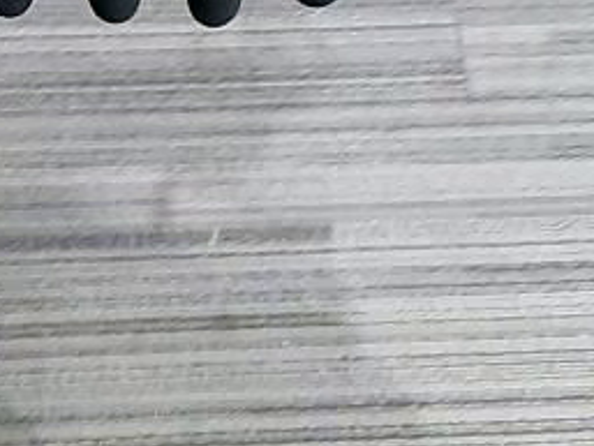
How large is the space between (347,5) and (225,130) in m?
0.156

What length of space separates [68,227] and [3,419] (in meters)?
0.150

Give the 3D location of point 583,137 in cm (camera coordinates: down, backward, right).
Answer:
(-7.1, -65.1, 22.6)

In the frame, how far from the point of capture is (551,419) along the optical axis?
594 millimetres

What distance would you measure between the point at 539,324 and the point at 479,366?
57 millimetres

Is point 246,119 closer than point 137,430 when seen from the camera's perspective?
No

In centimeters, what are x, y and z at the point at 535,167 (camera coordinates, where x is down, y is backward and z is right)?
(-4.6, -63.7, 18.5)

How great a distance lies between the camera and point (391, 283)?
594 mm

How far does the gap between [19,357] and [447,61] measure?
42.3 centimetres

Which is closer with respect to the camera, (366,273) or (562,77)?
(366,273)

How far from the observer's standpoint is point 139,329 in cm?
55.1

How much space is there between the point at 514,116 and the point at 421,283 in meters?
0.162

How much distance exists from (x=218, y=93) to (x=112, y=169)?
0.110 m

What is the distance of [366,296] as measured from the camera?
0.588 meters

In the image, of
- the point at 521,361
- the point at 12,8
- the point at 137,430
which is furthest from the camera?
the point at 521,361

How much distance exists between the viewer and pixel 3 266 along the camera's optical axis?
54.1cm

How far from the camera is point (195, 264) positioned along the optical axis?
569mm

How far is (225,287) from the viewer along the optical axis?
57.0cm

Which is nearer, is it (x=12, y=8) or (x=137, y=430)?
(x=12, y=8)

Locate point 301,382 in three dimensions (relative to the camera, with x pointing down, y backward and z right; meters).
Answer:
(0.118, -0.566, 0.001)

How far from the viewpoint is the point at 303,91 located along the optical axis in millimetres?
616

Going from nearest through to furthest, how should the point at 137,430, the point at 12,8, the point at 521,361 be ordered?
the point at 12,8 → the point at 137,430 → the point at 521,361

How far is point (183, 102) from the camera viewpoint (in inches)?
23.46
